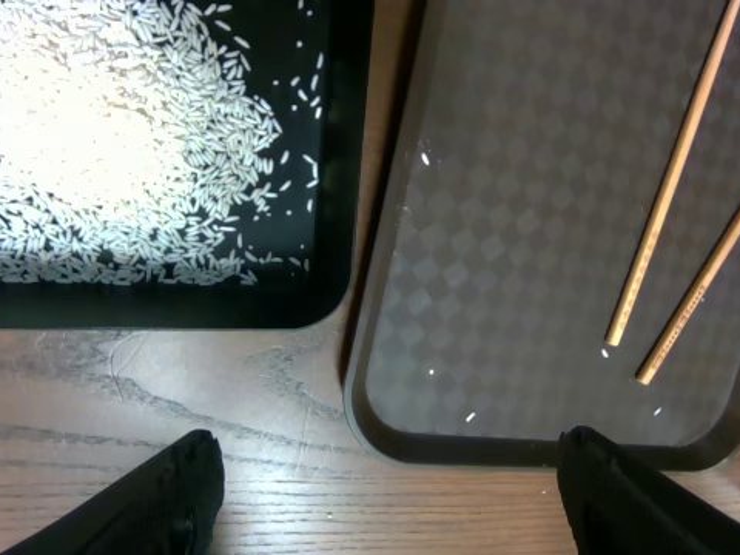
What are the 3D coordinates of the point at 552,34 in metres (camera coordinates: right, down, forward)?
(0.093, -0.123, 0.250)

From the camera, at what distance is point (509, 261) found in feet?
0.885

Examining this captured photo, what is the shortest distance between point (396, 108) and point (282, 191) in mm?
68

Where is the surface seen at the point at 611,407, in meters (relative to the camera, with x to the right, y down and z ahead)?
(0.154, 0.083, 0.312)

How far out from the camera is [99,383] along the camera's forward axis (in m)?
0.231

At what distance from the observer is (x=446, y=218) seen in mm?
255

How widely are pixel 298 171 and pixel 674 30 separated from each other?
0.729 feet

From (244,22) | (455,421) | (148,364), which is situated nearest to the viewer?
(244,22)

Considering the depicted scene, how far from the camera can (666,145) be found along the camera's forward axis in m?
0.282

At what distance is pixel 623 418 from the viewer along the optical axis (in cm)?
31.7

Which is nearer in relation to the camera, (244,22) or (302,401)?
(244,22)

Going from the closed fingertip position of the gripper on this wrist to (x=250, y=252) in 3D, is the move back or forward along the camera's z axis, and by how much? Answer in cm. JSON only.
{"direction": "forward", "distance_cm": 13.8}

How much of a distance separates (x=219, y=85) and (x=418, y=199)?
4.08 inches

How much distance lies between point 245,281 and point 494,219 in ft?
0.426

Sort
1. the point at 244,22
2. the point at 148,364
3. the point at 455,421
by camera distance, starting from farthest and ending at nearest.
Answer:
the point at 455,421, the point at 148,364, the point at 244,22

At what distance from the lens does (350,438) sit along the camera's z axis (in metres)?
0.271

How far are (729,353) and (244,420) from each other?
1.046 ft

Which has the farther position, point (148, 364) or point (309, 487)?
point (309, 487)

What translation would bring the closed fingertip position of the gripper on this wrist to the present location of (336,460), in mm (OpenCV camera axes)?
(-20, 65, 176)

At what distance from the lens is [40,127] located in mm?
201

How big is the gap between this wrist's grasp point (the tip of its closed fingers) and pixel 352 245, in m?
0.133

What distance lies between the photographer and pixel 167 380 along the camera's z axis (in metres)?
0.238

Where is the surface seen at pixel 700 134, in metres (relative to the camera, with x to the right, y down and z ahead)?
(0.195, -0.084, 0.287)

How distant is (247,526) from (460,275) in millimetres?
174

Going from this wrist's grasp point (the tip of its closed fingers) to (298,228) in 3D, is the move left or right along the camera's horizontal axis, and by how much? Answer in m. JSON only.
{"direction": "left", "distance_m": 0.036}

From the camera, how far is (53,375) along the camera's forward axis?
225mm
